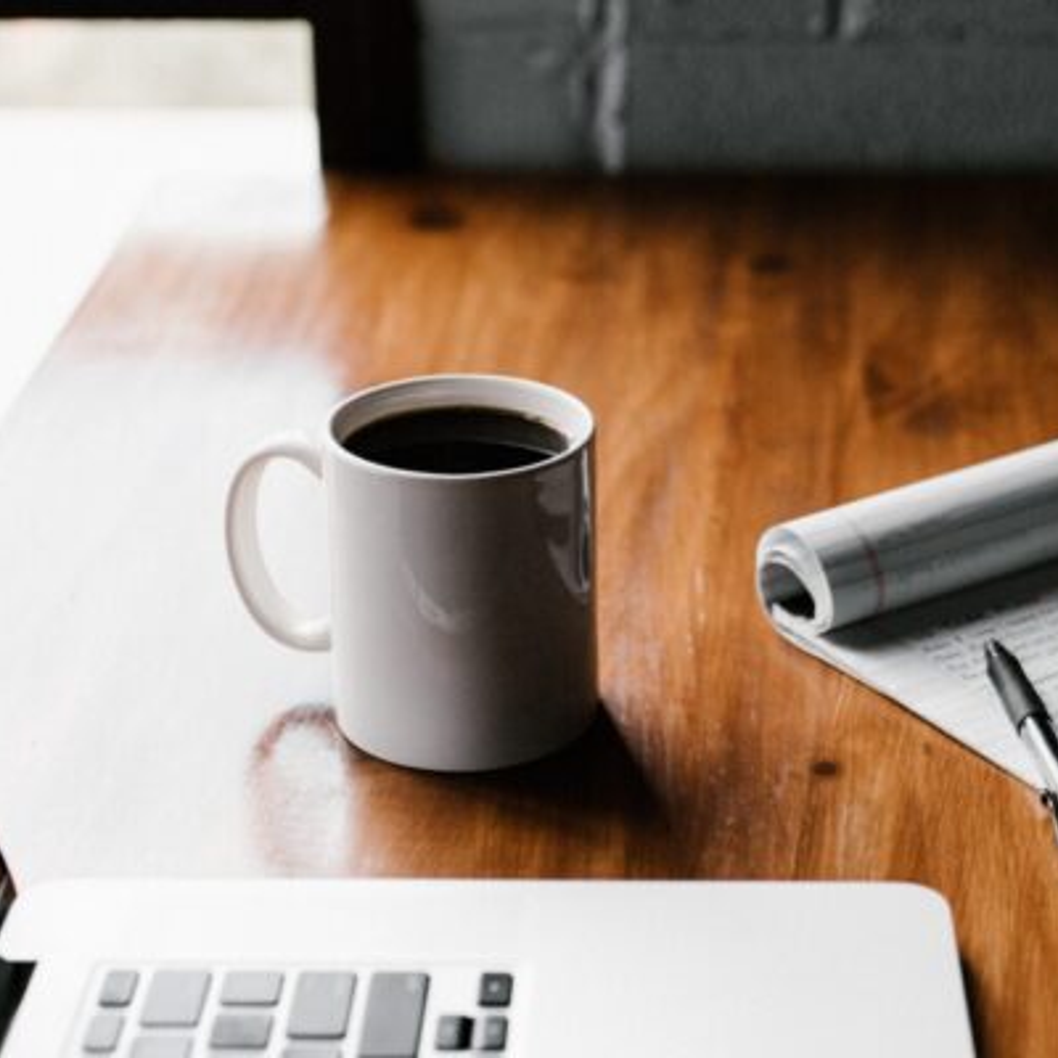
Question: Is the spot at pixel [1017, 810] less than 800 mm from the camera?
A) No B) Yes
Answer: A) No

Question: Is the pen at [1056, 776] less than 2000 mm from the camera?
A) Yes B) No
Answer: A) Yes

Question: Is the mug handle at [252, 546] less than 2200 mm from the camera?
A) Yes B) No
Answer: A) Yes

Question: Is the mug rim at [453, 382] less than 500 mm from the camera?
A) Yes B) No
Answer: B) No

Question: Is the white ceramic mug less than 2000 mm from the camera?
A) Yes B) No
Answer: A) Yes

